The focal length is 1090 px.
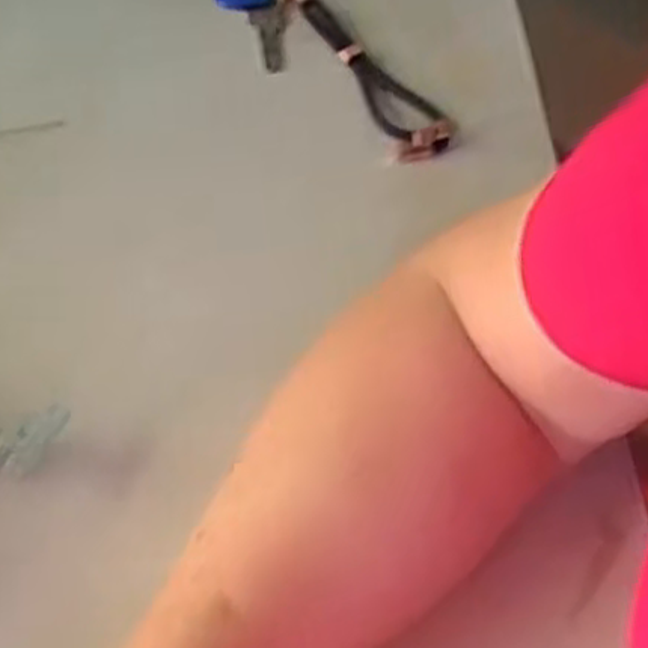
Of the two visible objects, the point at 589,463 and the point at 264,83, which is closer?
the point at 589,463

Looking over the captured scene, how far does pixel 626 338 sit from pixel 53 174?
0.296 metres

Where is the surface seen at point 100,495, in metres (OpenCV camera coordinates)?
(-0.088, 0.068, 0.425)

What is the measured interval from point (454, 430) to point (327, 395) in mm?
48

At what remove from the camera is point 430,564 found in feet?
1.284

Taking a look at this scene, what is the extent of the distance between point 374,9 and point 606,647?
394 millimetres

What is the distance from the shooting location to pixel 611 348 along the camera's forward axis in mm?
348

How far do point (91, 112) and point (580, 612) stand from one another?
341 millimetres

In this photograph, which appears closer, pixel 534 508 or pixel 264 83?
pixel 534 508

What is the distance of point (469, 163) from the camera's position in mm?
568

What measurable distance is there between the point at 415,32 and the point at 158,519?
0.348 m

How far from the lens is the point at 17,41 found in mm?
778

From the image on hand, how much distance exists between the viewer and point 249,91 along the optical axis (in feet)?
1.949

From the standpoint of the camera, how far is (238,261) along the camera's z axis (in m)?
0.527

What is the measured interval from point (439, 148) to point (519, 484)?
0.729ft

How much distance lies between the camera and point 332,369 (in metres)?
0.395

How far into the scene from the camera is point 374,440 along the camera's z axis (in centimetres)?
38.4

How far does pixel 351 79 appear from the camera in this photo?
60.4 cm

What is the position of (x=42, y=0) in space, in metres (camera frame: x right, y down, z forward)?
(-0.189, -0.217, 0.747)

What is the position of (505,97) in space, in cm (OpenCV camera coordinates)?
(9.7, -12.1, 59.4)
